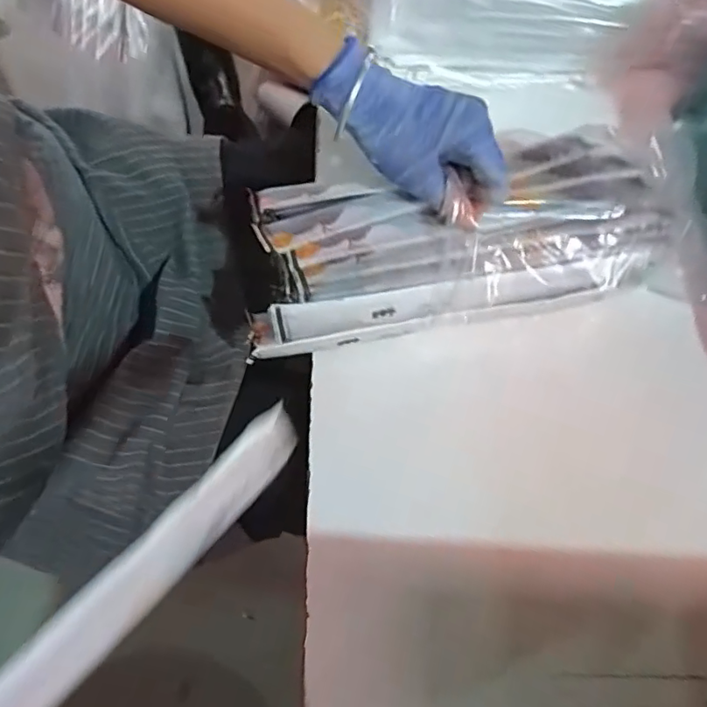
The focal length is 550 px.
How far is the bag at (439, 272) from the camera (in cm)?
40.4
